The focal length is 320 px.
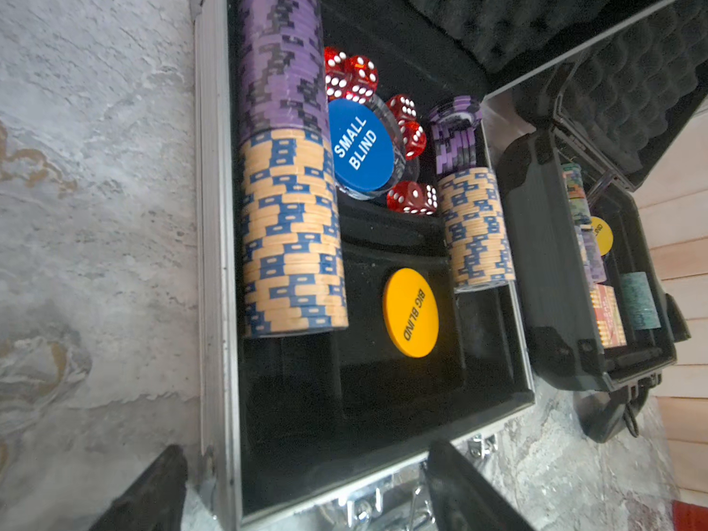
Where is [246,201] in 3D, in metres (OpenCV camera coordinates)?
(-0.039, -0.021, 0.110)

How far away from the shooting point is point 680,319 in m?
0.52

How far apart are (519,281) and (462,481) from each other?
0.26 m

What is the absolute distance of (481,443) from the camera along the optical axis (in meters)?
0.21

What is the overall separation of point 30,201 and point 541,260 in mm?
333

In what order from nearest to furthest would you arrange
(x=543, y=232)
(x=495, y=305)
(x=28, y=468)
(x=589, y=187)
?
(x=28, y=468) → (x=495, y=305) → (x=543, y=232) → (x=589, y=187)

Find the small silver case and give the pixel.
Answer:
(212, 259)

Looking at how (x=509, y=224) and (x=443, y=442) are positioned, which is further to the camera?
(x=509, y=224)

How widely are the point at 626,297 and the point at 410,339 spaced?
415mm

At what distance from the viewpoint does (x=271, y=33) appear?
118 mm

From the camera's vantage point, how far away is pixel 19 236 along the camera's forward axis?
8.5 cm

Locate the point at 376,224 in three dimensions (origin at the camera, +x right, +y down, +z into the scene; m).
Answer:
(0.010, -0.020, 0.173)

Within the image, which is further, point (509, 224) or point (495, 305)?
point (509, 224)

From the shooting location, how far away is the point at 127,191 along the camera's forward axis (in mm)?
109

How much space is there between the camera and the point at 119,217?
0.11m

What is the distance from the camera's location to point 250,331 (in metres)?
0.10

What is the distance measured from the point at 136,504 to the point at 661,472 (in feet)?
2.23

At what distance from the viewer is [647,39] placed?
1.189 ft
